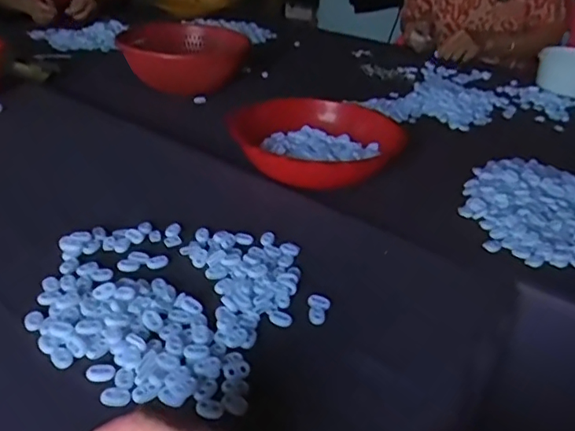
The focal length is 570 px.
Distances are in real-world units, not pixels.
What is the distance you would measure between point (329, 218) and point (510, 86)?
73.2cm

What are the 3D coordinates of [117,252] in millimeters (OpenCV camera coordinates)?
(-186, 40, 624)

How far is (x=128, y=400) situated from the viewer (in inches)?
17.68

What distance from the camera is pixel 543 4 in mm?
1224

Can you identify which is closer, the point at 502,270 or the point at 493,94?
the point at 502,270

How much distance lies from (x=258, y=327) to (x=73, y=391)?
16.7cm

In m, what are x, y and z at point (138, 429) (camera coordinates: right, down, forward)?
(-0.084, 0.120, 0.321)

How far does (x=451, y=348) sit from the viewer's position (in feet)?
1.86

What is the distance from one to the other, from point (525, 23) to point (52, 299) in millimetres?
1181

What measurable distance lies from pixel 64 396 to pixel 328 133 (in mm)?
579

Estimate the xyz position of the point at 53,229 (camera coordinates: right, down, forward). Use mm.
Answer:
(-268, 16, 651)

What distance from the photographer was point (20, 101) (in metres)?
0.98

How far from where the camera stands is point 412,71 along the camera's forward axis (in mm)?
1310

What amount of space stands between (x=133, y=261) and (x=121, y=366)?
15.5 cm

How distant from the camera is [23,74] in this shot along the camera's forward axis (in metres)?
1.17

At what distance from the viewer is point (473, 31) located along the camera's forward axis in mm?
1429

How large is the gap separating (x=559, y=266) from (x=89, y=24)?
126.8 cm

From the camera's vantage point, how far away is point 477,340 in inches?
22.60

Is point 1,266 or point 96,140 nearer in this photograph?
point 1,266

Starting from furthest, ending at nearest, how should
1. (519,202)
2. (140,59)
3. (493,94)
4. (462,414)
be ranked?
(493,94) → (140,59) → (519,202) → (462,414)

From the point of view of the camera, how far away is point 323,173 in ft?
2.33

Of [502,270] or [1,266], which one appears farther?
[502,270]

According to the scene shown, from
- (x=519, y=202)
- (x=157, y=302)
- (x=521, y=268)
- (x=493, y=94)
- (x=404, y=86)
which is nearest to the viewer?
(x=157, y=302)
